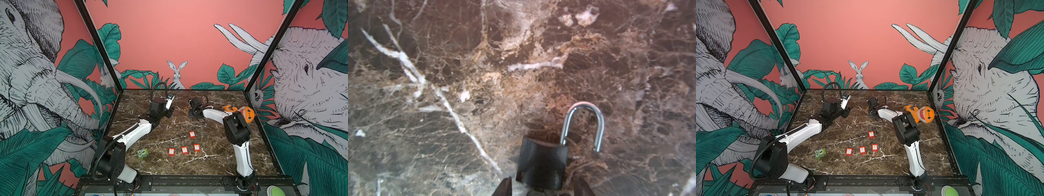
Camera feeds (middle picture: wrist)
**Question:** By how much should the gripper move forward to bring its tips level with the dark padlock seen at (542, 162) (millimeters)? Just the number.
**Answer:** 7

